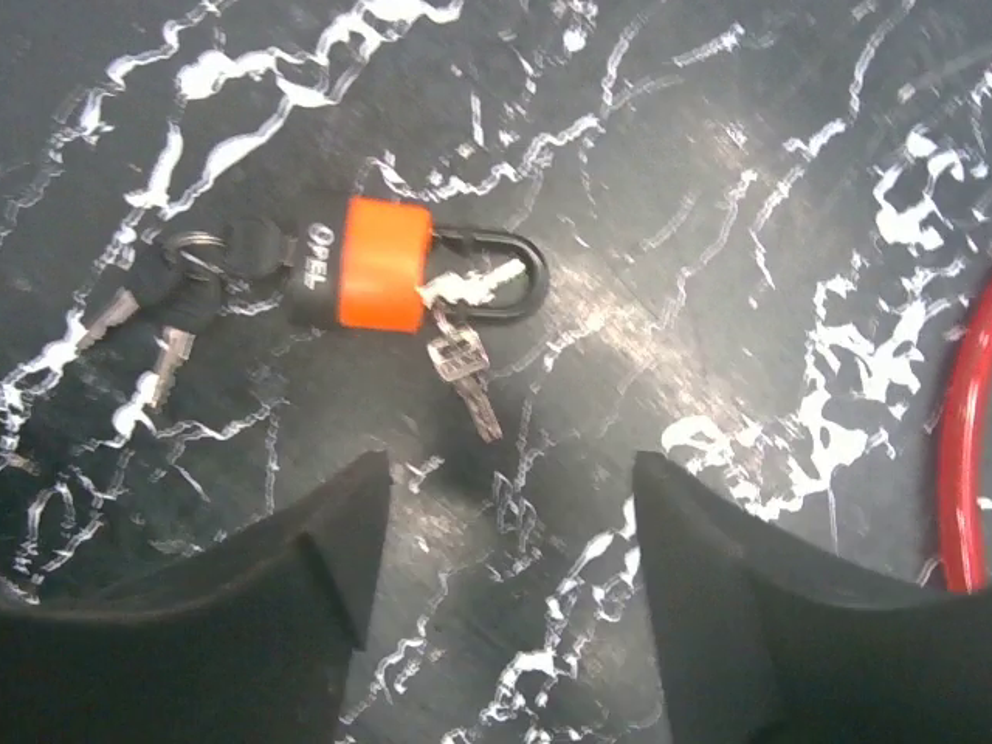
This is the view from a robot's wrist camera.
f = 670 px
> Looking at the image, is the padlock at [366, 239] situated on the gripper's left or right?
left
> How far should the hand move laterally to line up with the key at [155, 275]? (Unit: centimeters) Roughly is fine. Number only. Use signs: + is right.
-12
> Tell me the along-axis distance from the gripper's tips to the padlock at [366, 239]. (Unit: centimeters) Roughly is fine. Number only.
9
